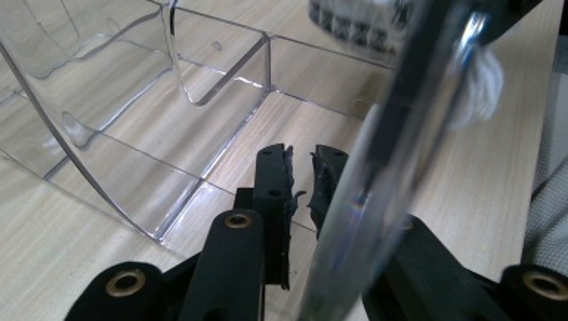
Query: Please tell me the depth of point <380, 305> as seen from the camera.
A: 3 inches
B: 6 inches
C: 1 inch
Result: A
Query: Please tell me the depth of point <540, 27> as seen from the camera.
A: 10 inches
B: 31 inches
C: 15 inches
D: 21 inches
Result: A
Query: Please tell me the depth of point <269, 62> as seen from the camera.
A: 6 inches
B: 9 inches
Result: B
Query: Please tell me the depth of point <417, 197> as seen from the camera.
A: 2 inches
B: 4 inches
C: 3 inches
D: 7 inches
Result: D
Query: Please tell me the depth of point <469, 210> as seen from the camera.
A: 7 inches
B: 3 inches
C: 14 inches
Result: A
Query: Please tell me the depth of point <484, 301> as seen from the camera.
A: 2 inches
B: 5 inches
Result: A
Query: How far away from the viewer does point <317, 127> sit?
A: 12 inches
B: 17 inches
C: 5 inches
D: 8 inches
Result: D
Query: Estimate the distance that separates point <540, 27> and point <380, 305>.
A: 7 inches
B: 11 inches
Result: B
